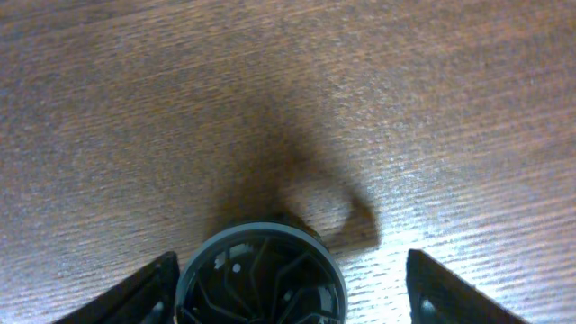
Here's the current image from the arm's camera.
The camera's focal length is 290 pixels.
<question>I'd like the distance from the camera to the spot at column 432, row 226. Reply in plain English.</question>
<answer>The spot at column 432, row 226 sits 11.0cm from the camera.</answer>
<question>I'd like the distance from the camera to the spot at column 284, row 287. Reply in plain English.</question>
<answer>The spot at column 284, row 287 sits 9.2cm from the camera.</answer>
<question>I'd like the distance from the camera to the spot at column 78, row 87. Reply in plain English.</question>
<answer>The spot at column 78, row 87 sits 10.2cm from the camera.</answer>
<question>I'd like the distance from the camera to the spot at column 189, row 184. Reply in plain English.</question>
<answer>The spot at column 189, row 184 sits 10.6cm from the camera.</answer>
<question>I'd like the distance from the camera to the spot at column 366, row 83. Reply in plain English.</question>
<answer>The spot at column 366, row 83 sits 10.5cm from the camera.</answer>
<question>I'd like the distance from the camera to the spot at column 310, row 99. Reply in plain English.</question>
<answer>The spot at column 310, row 99 sits 10.5cm from the camera.</answer>
